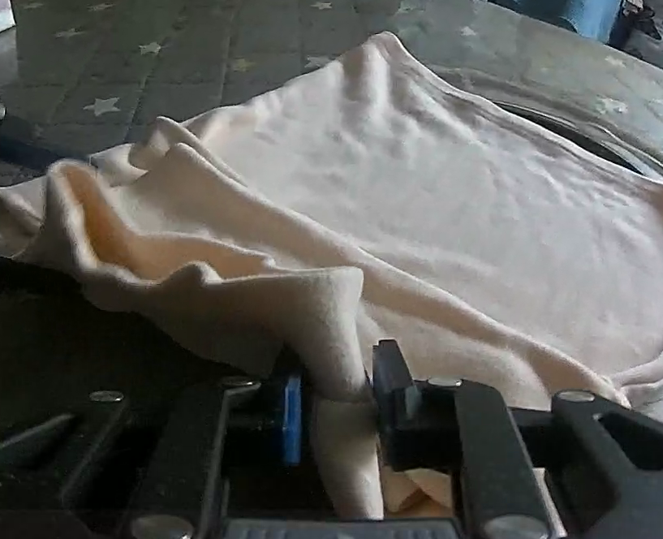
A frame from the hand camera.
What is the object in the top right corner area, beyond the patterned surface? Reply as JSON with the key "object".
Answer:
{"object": "a blue item, only partly in view"}
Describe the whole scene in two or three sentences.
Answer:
A black gripper at the bottom of the view is holding part of a pale peach cloth, which looks like a garment. The cloth is spread and folded over a grey-green surface with a pattern of light stars. Something blue is partly visible in the background.
Give an estimate of the distance between the spot at (263,310) and the spot at (292,29). In inches, please. A rough figure will do.
Answer:
About 15 inches
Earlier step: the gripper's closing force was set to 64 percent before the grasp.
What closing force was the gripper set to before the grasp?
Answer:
The closing force was set to 64 percent.
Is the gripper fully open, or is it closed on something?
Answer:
It is closed on something, with a fold pinched between its jaws.
